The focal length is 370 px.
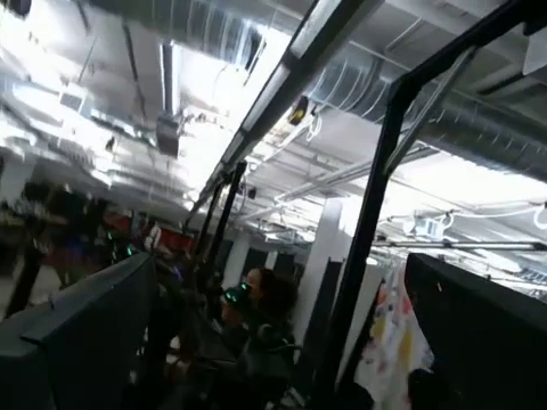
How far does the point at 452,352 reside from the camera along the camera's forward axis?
0.089 metres

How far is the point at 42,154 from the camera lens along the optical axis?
16.748 feet

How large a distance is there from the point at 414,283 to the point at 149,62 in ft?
13.411

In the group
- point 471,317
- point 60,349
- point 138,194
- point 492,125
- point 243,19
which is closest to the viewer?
point 60,349

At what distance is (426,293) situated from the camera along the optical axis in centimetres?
9.8

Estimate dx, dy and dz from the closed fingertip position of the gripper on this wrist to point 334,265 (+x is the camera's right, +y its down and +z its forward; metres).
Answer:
(0.720, 0.712, 4.374)

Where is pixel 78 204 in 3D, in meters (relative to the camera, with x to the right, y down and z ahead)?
(-2.825, -0.009, 5.151)

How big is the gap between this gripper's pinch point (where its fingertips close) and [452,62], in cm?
75.8

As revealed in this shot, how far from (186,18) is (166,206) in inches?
139.23

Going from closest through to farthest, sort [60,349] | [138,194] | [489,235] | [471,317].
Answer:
[60,349]
[471,317]
[489,235]
[138,194]

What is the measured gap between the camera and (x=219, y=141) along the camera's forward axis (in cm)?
498.2

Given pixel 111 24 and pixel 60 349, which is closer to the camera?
pixel 60 349

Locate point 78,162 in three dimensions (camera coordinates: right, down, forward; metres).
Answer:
(-2.875, -0.629, 5.244)

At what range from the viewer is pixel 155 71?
151.13 inches

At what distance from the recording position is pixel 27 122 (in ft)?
16.685

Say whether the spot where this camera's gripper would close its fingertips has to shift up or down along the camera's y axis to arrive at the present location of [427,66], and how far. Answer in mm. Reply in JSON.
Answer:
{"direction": "up", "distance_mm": 303}

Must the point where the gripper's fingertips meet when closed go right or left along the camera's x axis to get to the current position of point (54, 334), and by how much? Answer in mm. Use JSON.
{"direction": "left", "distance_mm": 40}

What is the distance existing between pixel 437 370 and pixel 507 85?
1994 millimetres

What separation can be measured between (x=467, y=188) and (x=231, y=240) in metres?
3.227

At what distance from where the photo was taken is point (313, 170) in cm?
533.7

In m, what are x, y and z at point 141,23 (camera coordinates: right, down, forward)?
(-0.850, -1.172, 2.327)

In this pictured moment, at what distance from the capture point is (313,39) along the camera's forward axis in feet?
5.076

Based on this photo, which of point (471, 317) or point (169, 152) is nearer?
point (471, 317)

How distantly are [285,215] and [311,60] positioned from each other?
4.138 m

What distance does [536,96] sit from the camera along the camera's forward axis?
2.639 meters

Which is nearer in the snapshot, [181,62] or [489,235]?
[181,62]

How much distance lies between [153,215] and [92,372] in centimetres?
558.4
